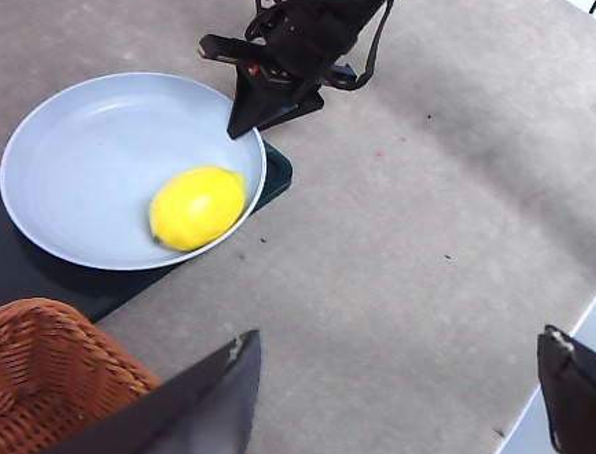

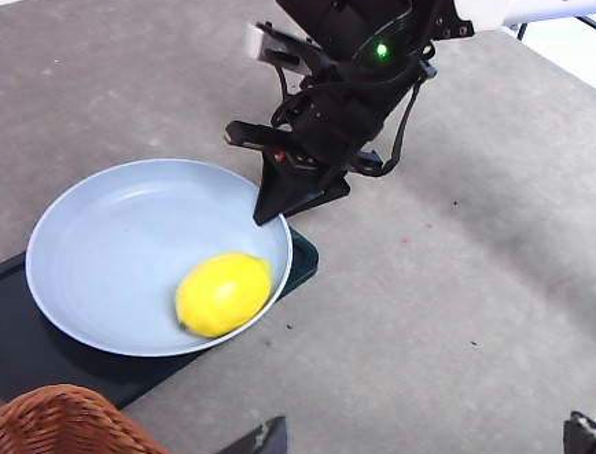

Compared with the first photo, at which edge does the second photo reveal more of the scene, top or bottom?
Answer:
top
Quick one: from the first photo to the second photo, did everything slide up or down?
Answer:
down
